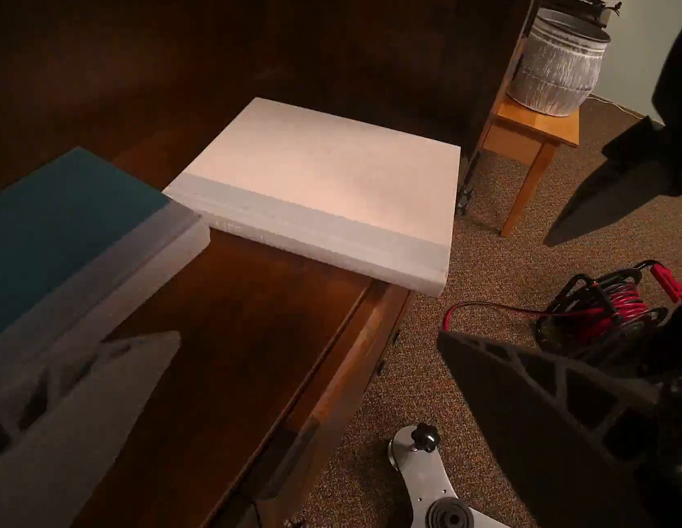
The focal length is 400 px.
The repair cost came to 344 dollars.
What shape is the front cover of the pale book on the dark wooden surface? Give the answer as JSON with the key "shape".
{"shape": "rectangular"}
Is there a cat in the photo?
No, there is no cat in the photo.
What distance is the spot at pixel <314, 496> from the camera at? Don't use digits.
Eighty-seven centimetres
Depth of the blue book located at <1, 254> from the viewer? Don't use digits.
Twenty-four centimetres
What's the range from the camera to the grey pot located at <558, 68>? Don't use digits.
One hundred ten centimetres
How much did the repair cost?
The repair cost 344 dollars.
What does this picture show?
A gripper's two dark jaws reach toward a couple of books on a dark wooden surface, with a carpeted floor, a small wooden table and a red cable reel nearby.
